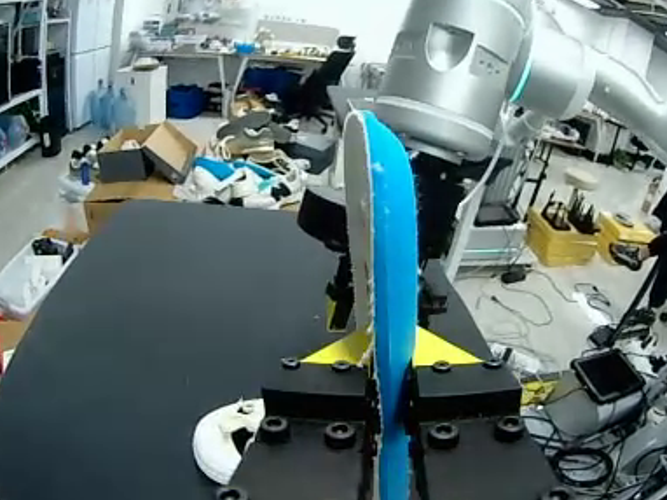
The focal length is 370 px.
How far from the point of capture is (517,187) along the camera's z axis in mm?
2037

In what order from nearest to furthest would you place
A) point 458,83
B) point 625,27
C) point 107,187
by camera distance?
1. point 458,83
2. point 107,187
3. point 625,27

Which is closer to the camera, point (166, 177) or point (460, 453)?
point (460, 453)

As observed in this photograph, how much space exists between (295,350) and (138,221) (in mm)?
443

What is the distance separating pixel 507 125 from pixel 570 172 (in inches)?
51.00

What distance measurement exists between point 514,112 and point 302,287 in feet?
6.029

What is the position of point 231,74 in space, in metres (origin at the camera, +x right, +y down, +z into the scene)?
(-1.315, -2.061, 4.020)

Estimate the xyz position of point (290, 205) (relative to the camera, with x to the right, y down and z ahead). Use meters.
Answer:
(-0.155, -0.157, 1.321)

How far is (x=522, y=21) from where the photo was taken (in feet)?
0.706

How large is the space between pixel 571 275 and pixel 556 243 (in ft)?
0.818

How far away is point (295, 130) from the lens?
145.8 cm

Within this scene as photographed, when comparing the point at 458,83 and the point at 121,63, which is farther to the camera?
the point at 121,63

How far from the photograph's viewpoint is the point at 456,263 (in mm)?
1782

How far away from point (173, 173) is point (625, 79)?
1.423m

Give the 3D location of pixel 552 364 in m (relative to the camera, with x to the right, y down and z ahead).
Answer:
(0.971, 0.568, 1.431)

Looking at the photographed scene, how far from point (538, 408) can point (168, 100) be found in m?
4.311

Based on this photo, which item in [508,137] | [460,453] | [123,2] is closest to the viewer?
[460,453]

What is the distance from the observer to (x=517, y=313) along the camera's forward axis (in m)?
1.723

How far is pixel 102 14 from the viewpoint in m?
2.924

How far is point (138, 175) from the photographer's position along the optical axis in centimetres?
128.2

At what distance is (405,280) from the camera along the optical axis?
0.088m

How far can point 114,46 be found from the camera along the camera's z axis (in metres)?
3.387

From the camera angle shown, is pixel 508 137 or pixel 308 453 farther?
pixel 508 137
